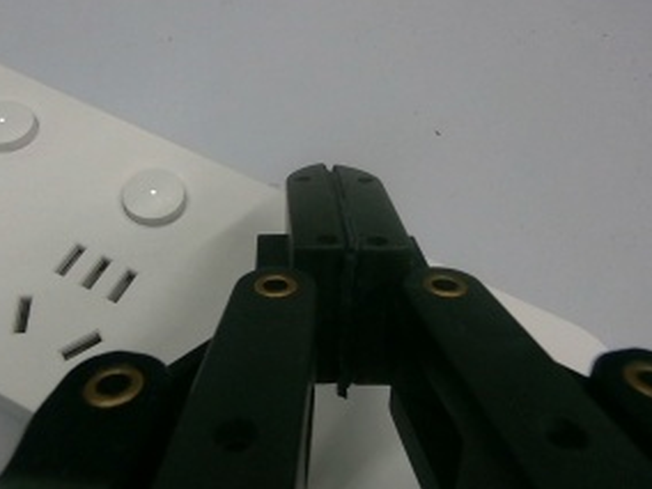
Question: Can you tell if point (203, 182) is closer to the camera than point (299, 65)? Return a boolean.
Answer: True

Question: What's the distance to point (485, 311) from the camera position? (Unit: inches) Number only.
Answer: 2.8

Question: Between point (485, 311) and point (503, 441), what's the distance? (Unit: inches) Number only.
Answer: 0.9

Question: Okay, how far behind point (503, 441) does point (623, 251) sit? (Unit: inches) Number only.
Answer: 4.8

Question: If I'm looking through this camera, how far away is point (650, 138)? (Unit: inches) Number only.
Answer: 8.2

